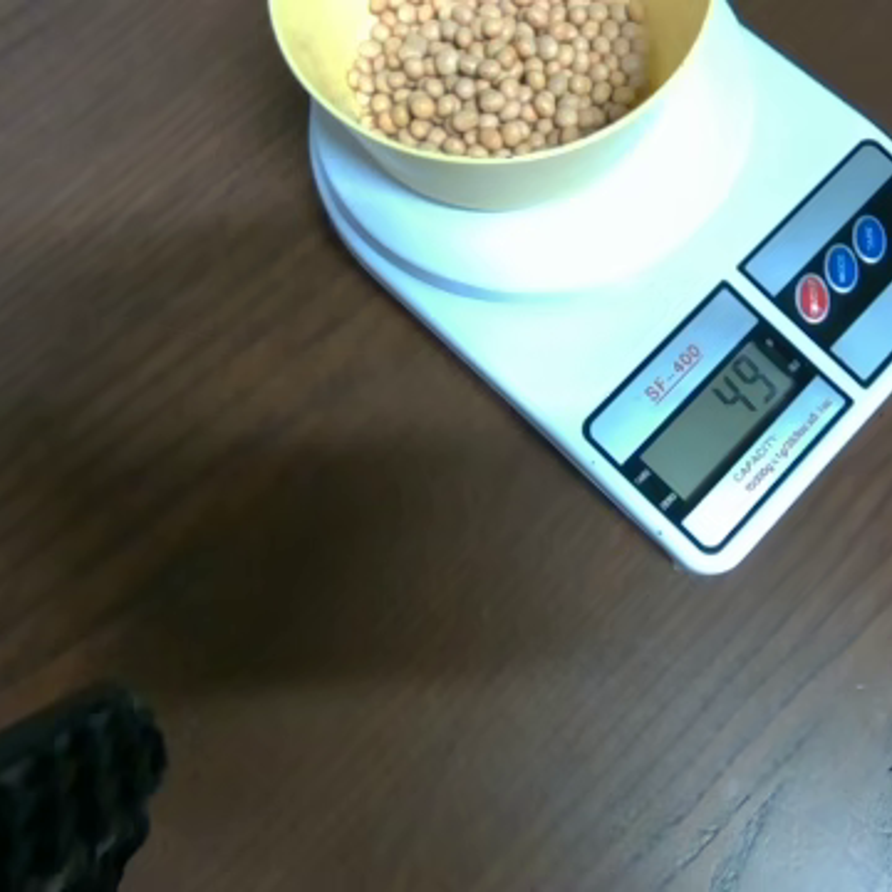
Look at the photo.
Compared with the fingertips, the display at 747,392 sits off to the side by 64 mm to the right.
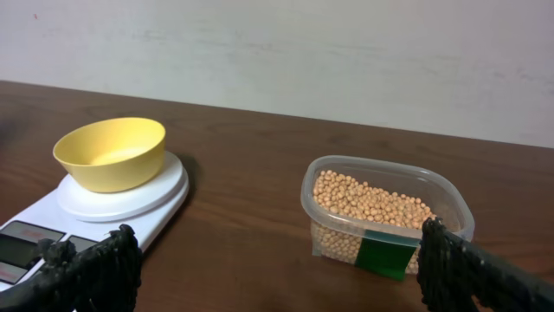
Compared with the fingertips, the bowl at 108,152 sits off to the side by 224 mm to the left.
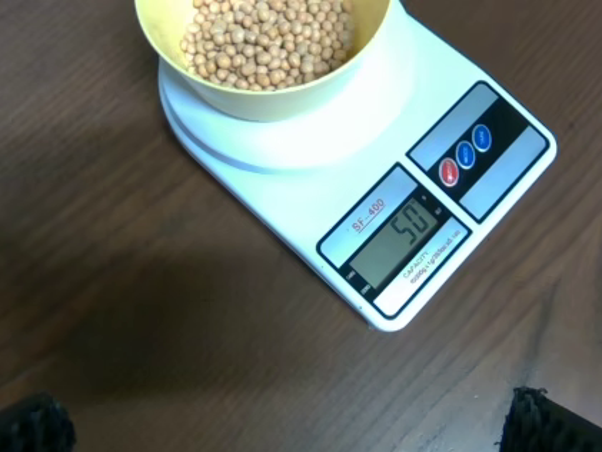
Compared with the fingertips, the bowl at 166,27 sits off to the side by 59 mm to the left.
